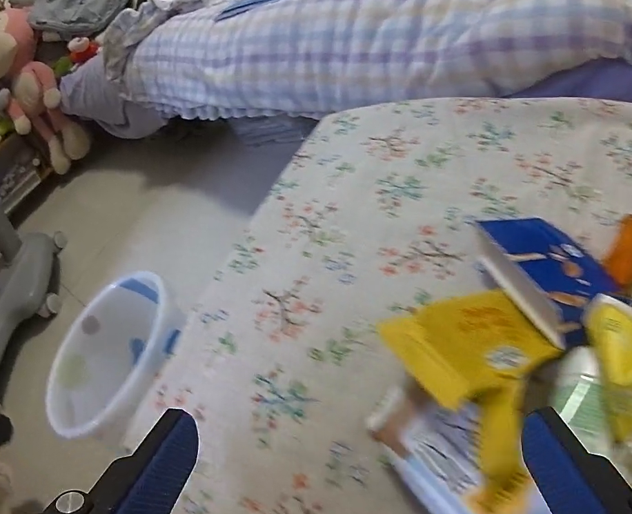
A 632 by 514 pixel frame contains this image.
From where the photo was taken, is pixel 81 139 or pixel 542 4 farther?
pixel 81 139

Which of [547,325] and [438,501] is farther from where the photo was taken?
[547,325]

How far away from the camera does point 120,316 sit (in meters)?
0.448

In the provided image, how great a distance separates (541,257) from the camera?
0.236 metres

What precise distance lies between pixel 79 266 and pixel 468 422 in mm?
1153

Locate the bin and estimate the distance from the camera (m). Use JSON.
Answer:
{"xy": [110, 356], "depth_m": 0.451}

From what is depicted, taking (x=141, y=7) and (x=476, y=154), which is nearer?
(x=476, y=154)

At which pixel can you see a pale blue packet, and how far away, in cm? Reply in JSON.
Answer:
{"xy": [469, 494], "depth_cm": 14.4}

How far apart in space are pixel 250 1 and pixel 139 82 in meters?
0.378

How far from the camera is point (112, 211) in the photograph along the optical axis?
1186 mm

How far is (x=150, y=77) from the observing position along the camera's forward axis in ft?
2.940

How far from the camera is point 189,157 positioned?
1235 millimetres

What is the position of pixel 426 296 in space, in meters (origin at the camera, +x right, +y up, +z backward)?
(0.074, -0.026, -0.278)

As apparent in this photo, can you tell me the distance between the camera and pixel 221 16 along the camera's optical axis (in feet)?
2.331

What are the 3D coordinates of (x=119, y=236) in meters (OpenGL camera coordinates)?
(-0.538, 0.065, -1.078)

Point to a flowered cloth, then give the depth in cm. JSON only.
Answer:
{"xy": [359, 197], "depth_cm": 36.7}

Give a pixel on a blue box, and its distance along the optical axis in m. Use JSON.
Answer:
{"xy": [548, 259], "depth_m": 0.235}

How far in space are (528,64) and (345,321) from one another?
1.094 ft

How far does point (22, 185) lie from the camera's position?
140.2 cm

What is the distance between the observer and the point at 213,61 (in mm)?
723

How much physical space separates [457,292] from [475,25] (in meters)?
0.320
